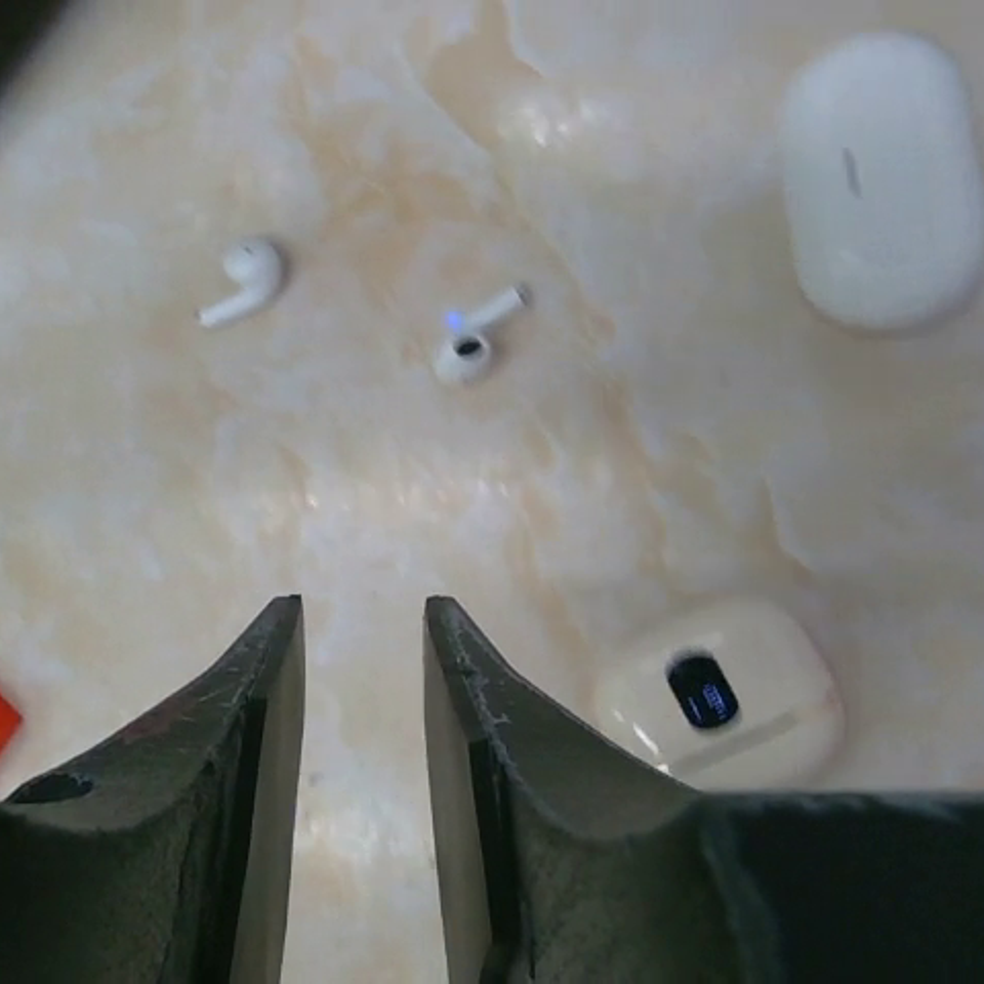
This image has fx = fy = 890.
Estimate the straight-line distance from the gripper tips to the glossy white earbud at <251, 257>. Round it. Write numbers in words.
fifteen centimetres
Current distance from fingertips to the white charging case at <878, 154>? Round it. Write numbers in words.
fifteen centimetres
